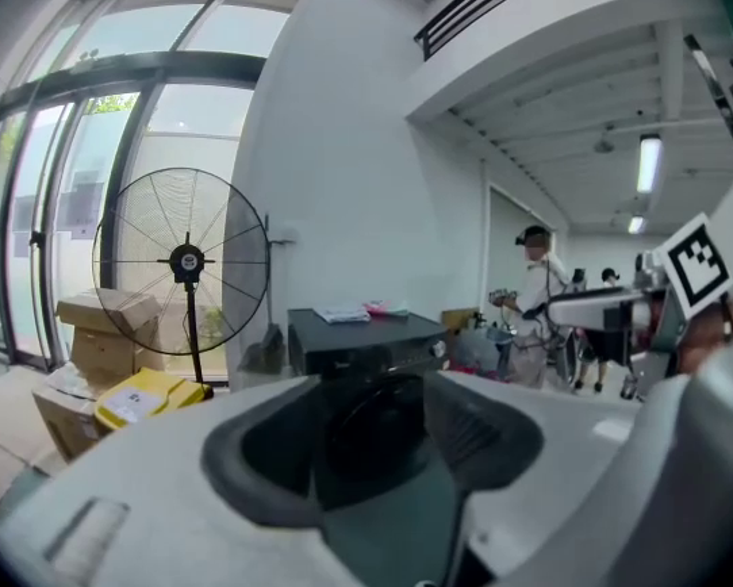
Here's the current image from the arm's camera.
(1) Distance of the spot at (348, 141) from the lens (m)?
Solution: 1.12 meters.
(2) in the picture how much farther away the spot at (497, 248) is than the spot at (394, 156)
I need it in m.
Solution: 0.96 meters.
(3) distance camera the spot at (384, 125)
I need it in m.
Solution: 1.21 meters.
(4) What depth does the camera see the spot at (491, 173) at (m)?
Solution: 1.83 meters.
(5) Tell me if the spot at (321, 187) is beyond 0.7 meters from the camera.
Solution: Yes.
(6) Length of the straight line joining the spot at (497, 248) and the spot at (384, 125) (m)?
Solution: 1.95 meters.
(7) depth of the spot at (279, 376)
I need it in m.
Solution: 0.94 meters.
